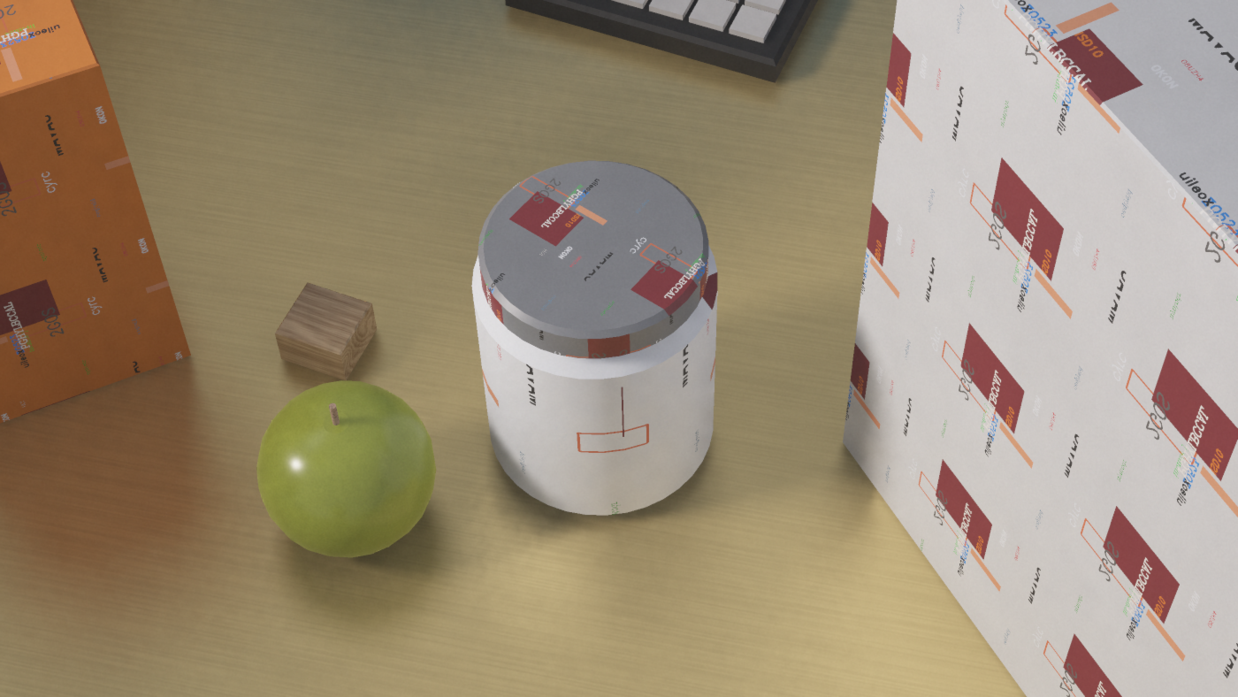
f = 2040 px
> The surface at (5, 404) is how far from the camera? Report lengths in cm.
78.5 centimeters
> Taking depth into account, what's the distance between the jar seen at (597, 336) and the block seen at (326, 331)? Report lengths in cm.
16.1 centimeters
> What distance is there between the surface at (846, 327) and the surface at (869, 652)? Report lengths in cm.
14.5 centimeters
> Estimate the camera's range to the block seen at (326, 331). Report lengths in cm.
79.4 centimeters
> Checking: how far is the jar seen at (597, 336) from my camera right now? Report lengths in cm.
67.4 centimeters
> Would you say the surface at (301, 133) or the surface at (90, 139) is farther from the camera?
the surface at (301, 133)
